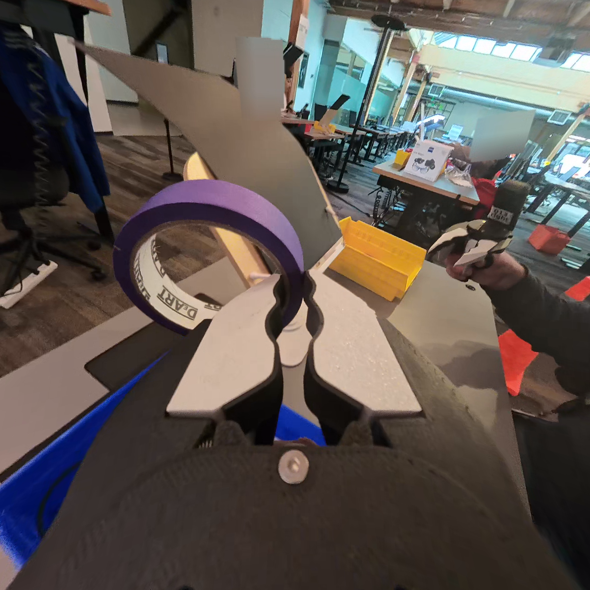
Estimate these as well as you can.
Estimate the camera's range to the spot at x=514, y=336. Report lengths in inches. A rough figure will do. 57 in.
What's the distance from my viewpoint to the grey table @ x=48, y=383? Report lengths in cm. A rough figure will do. 37 cm.
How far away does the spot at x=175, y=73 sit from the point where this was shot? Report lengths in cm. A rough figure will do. 40 cm.
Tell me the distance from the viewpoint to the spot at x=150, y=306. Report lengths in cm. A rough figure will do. 14 cm.
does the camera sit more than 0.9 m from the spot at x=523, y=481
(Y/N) N.
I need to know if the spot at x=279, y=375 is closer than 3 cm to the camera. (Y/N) N.
